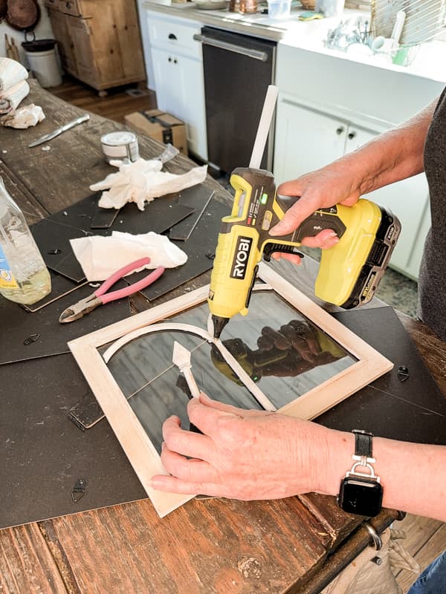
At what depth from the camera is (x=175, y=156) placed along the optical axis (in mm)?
1333

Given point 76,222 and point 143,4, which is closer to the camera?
point 76,222

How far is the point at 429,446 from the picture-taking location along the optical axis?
0.54 m

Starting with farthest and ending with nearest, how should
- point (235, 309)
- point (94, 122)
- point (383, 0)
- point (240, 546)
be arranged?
point (383, 0) > point (94, 122) > point (235, 309) > point (240, 546)

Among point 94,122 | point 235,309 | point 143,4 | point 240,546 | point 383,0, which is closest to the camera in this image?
point 240,546

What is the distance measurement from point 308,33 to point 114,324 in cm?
197

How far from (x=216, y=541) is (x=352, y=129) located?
5.76 feet

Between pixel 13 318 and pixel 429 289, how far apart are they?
2.74ft

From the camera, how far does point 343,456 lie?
544 mm

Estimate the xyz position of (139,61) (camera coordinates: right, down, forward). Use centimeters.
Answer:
(-82, -231, 422)

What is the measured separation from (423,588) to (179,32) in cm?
282

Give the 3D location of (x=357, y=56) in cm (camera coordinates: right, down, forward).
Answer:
(55, -98, 176)

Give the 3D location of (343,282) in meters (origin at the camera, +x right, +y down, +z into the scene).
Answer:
(0.22, -0.03, 0.79)

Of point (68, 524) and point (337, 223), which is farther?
point (337, 223)

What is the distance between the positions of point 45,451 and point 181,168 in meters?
0.91

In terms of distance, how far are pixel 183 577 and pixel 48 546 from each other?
0.57 feet

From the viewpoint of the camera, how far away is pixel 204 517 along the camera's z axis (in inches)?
21.5

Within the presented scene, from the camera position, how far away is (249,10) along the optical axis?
2.29 m

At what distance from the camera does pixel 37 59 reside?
4.26 meters

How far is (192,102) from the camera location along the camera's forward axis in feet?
9.05

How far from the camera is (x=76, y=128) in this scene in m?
1.51

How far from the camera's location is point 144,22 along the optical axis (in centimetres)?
395

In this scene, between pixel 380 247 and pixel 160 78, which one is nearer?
pixel 380 247
